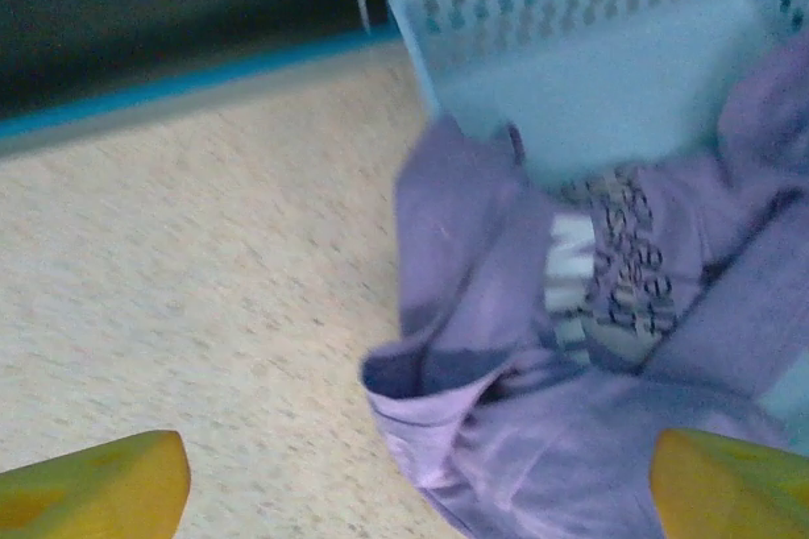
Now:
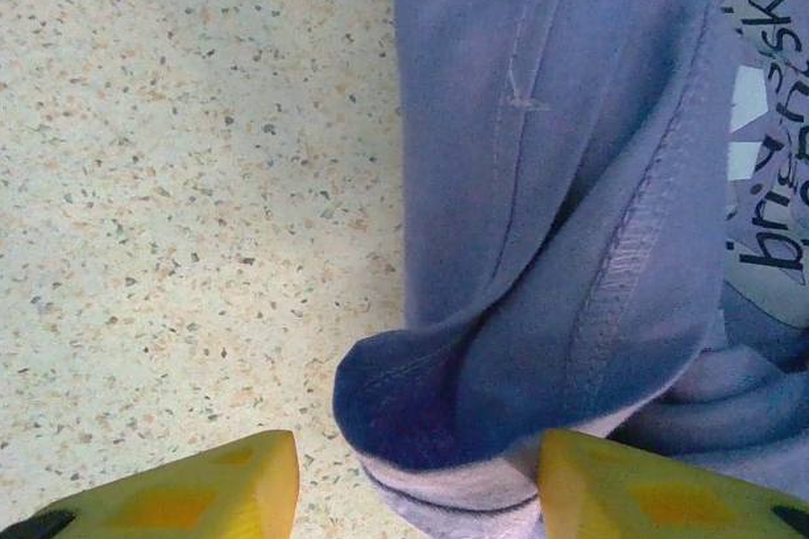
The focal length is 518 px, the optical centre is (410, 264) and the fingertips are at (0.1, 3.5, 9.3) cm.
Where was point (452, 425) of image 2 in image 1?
[416, 390]
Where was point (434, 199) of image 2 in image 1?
[412, 284]
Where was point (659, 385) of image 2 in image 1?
[500, 363]
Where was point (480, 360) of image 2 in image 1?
[429, 361]
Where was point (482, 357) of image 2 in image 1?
[431, 359]
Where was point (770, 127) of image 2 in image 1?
[598, 247]
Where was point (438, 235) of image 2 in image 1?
[413, 300]
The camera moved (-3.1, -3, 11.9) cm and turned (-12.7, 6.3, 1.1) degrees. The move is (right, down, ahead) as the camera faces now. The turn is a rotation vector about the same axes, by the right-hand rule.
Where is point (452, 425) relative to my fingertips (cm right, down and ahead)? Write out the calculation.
Match in image 1: (416, 390)
Lens distortion: small
Without the rotation = (416, 390) rotated by (12.7, -6.3, -1.1) degrees = (361, 273)
Parallax in y = 273 - 425 = -152 px
Pixels from centre = 273 - 264 = 9 px
Depth = (focal length · move down - pixels from centre · move ahead) / parallax = (518 · (-3) - 9 · 11.9) / (-152) = (-1554 - 107.1) / (-152) = -1661.1 / (-152) = 10.9 cm
Right of the camera = (x - centre x) · depth / focal length = (452 - 410) · 10.9 / 518 = 0.9 cm
Down from the camera = (y - centre y) · depth / focal length = (425 - 264) · 10.9 / 518 = 3.4 cm
Offset = (right, down, depth) - fingertips = (0.9, 3.4, 10.9) - (0.1, 3.5, 9.3) = (0.8, -0.1, 1.6) cm
Between the fingers? maybe
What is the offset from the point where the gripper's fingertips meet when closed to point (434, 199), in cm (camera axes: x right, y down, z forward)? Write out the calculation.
Match in image 1: (412, 284)
Lens distortion: small
Without the rotation = (412, 284) rotated by (12.7, -6.3, -1.1) degrees = (353, 168)
Parallax in x = 353 - 434 = -81 px
Pixels from centre = 353 - 410 = -57 px
Depth = (focal length · move right - pixels from centre · move ahead) / parallax = (518 · (-3.1) - (-57) · 11.9) / (-81) = (-1605.8 - (-678.3)) / (-81) = -927.5 / (-81) = 11.5 cm
Right of the camera = (x - centre x) · depth / focal length = (434 - 410) · 11.5 / 518 = 0.5 cm
Down from the camera = (y - centre y) · depth / focal length = (199 - 264) · 11.5 / 518 = -1.4 cm
Offset = (right, down, depth) - fingertips = (0.5, -1.4, 11.5) - (0.1, 3.5, 9.3) = (0.4, -4.9, 2.2) cm
Between the fingers? no
